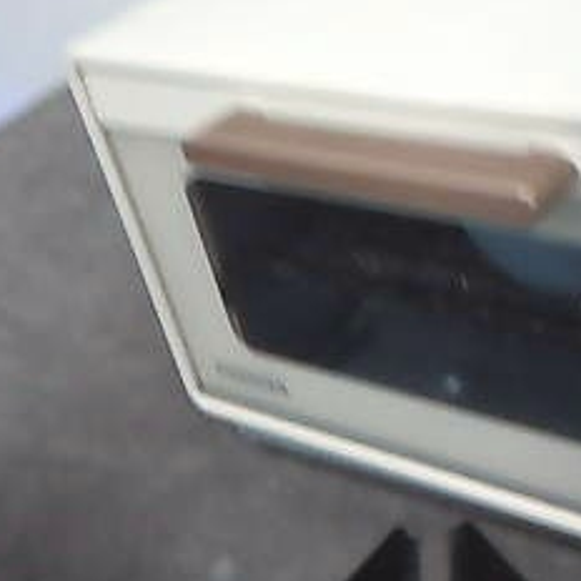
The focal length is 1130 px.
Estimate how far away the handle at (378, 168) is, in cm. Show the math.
Actual span ~ 2.1 cm
Endpoints: (375, 200), (383, 135)
Apparent span = sqrt((383 - 375)**2 + (200 - 135)**2) = 65 px
Depth = focal length * actual span / apparent span = 1130 * 2.1 / 65 = 36.5 cm
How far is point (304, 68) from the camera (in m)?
0.37
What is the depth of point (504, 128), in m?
0.33
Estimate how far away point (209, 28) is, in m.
0.41
